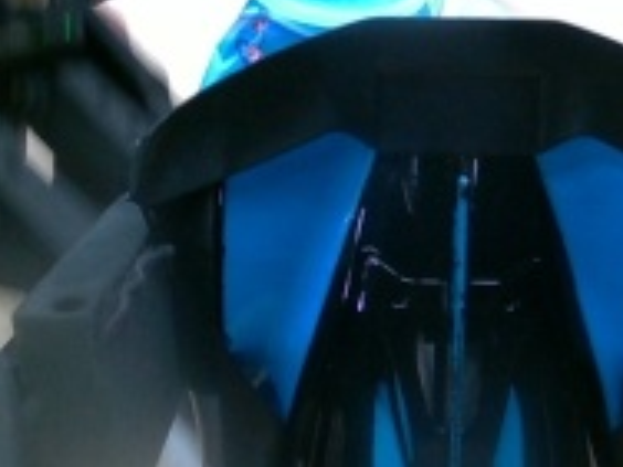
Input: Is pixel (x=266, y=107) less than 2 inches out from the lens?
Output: no
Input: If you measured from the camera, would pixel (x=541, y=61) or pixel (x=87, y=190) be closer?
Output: pixel (x=541, y=61)
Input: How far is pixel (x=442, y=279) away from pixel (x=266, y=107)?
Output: 1 inch
